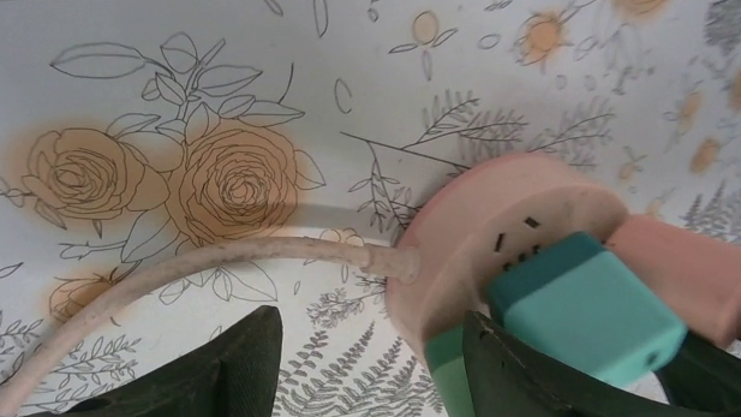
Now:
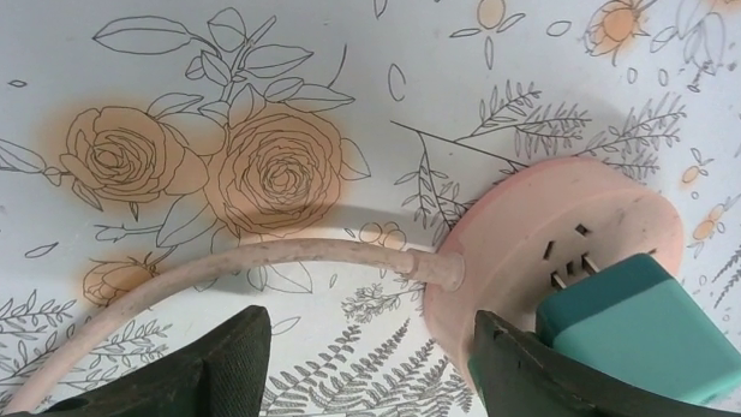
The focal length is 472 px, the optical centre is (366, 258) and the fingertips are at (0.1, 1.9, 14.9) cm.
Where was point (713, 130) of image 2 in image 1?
[642, 129]
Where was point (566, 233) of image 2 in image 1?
[516, 226]
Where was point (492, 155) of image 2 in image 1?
[439, 160]
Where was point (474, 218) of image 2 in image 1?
[428, 215]
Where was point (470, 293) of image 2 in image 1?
[426, 285]
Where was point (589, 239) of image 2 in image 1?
[539, 231]
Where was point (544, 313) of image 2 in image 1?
[493, 291]
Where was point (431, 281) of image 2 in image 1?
[389, 275]
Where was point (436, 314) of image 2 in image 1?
[397, 310]
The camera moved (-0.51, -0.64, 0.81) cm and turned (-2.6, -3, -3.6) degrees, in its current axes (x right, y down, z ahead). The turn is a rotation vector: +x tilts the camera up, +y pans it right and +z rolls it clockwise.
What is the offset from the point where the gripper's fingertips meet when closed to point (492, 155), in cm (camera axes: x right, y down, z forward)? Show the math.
Match in image 1: (439, 160)
Lens distortion: small
With the camera's turn undone = (439, 160) rotated by (2.6, 3, 3.6) degrees = (472, 142)
Parallax in x = 472 - 492 = -20 px
Pixels from centre = 472 - 366 = 106 px
Depth = (focal length * move right - pixels from centre * move ahead) / parallax = (472 * (-0.51) - 106 * 0.81) / (-20) = (-240.72 - 85.86) / (-20) = -326.58 / (-20) = 16.3 cm
Right of the camera = (x - centre x) * depth / focal length = (492 - 366) * 16.3 / 472 = 4.4 cm
Down from the camera = (y - centre y) * depth / focal length = (155 - 258) * 16.3 / 472 = -3.6 cm
From the fingertips = (right, down, depth) - fingertips = (4.4, -3.6, 16.3) - (0.1, 1.9, 14.9) = (4.3, -5.5, 1.4) cm
Between the fingers? no
